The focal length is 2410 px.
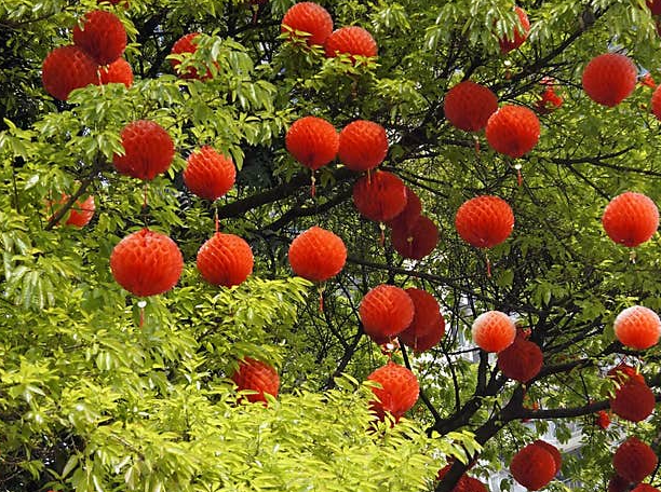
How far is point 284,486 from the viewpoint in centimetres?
1177

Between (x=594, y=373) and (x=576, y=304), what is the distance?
5344 millimetres

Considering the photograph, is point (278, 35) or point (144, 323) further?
point (278, 35)

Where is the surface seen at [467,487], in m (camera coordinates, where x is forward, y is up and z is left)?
(21.93, -2.19, -1.24)

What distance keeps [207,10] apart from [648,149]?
4.37 m

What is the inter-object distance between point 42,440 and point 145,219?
8.59ft

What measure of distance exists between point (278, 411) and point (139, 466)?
285 centimetres

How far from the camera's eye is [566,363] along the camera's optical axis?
22.9 meters

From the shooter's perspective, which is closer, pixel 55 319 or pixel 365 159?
pixel 55 319

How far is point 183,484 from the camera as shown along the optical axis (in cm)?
1114

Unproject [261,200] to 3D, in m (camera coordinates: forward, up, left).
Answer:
(19.51, 0.37, 0.55)

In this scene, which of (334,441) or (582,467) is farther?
(582,467)

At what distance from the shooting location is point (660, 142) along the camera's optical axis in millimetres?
20880

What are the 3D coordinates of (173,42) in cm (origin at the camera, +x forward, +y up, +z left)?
(2092, 177, 136)

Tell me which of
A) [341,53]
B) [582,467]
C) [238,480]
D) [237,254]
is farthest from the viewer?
[582,467]

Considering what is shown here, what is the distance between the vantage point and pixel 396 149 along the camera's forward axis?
1923cm

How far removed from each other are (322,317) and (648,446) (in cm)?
412

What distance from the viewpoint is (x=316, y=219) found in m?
23.6

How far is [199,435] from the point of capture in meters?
12.2

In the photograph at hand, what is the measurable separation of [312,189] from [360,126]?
0.83 meters

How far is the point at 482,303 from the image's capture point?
81.4 feet

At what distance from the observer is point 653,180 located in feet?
65.5

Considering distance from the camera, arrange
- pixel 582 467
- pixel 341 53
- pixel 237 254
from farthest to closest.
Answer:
pixel 582 467 > pixel 341 53 > pixel 237 254
